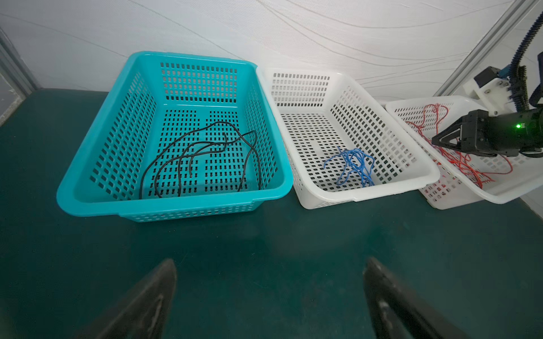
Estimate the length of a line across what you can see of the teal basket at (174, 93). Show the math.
True size ~ 26.5 cm
Edges: (88, 131), (284, 149)
Size in the image = sqrt((284 - 88)**2 + (149 - 131)**2) = 197 px
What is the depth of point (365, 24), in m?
0.469
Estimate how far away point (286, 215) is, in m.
0.341
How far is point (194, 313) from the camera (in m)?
0.237
